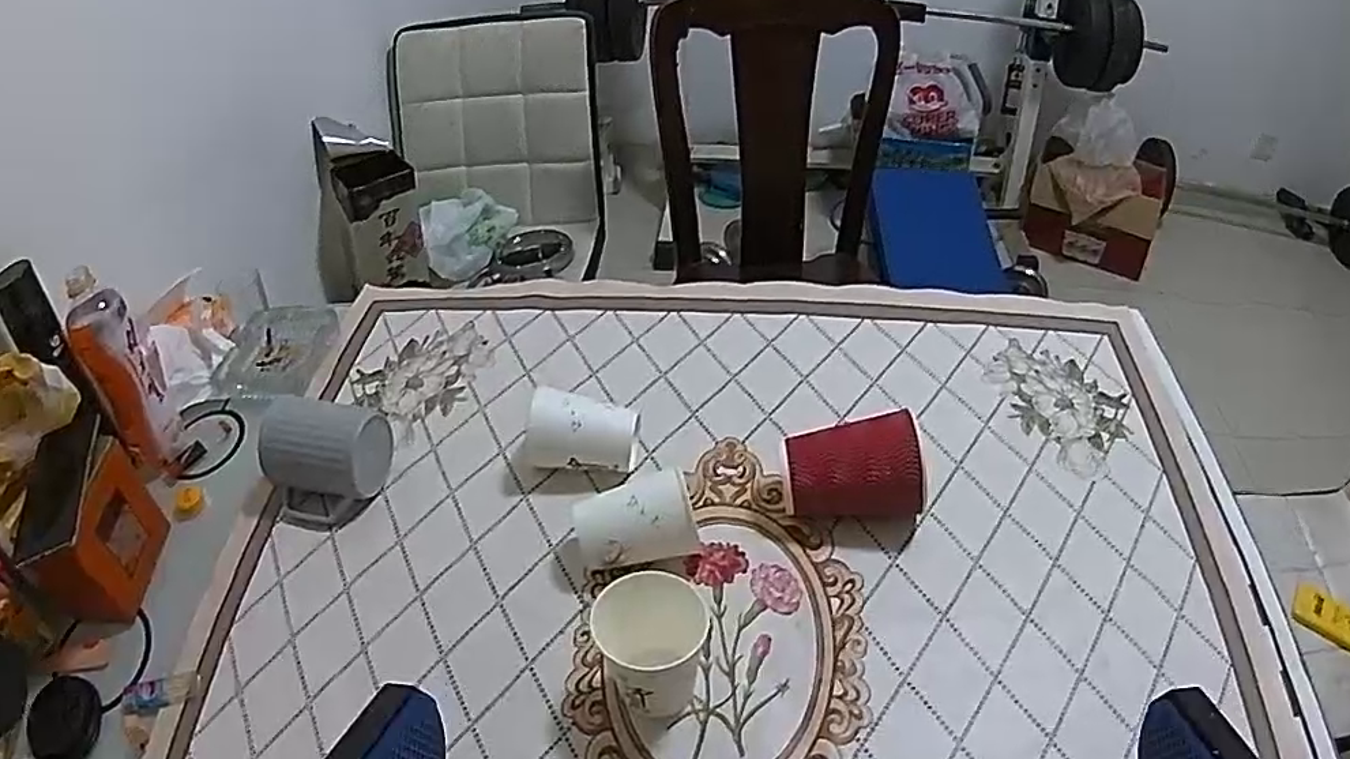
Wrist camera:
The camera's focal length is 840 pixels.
A robot computes the horizontal offset from the grey cup at (x=327, y=451) to the red cup at (x=854, y=462) in image pixels, with x increasing rightward. Is that offset negative or positive?
positive
Which direction, right or left, must x grow across the image so that the white cup at (x=636, y=518) gets a smaller x than the red cup at (x=854, y=462)?
right
Which should a helper touch first if told to work through the objects from right to left in this photo, the white cup at (x=636, y=518) or the grey cup at (x=327, y=451)?
the white cup
